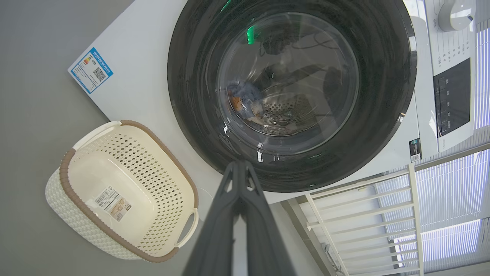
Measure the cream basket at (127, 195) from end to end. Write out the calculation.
Actual span ≈ 28.3 cm
Edges: (75, 144), (179, 247)
Span in pixels = √((179 - 75)² + (247 - 144)²) = 146 px
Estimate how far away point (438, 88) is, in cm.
33.4
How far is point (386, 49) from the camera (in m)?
0.297
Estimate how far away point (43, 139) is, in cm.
36.2
